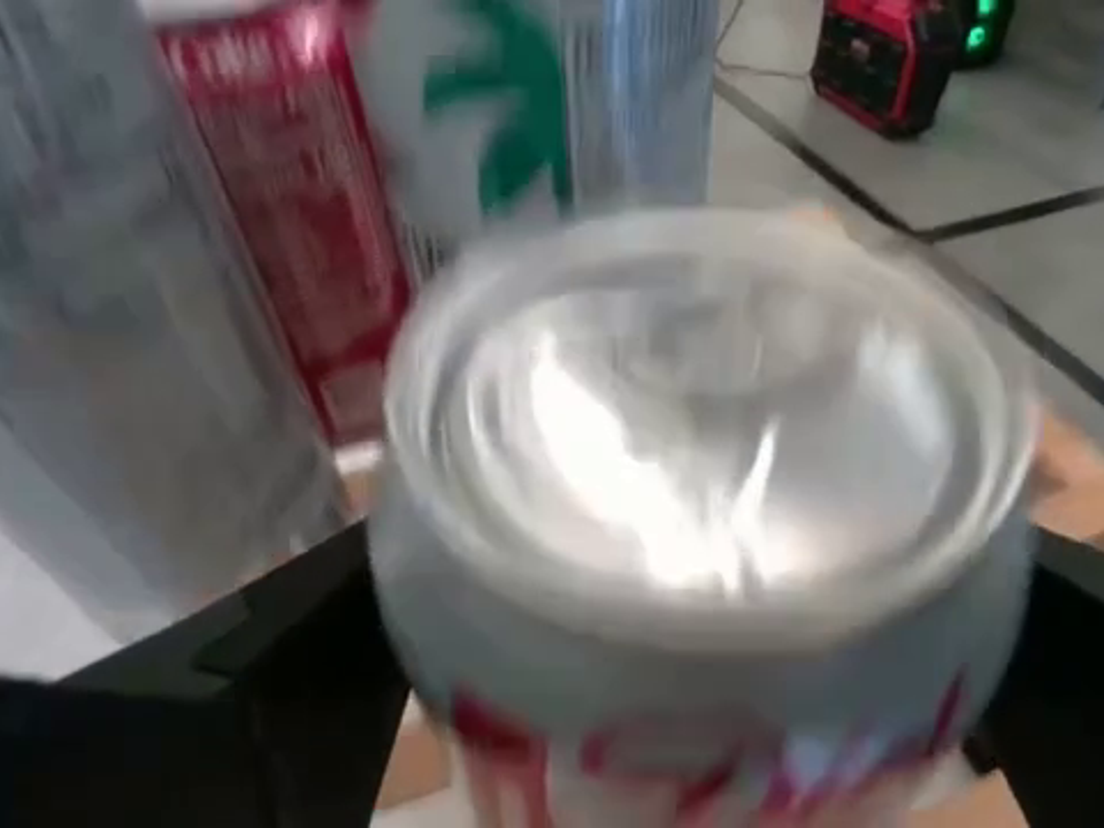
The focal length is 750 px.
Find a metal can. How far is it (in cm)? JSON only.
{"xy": [702, 555], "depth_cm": 6.2}
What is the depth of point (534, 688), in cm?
6.4
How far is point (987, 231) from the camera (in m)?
2.11
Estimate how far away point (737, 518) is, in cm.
6.4
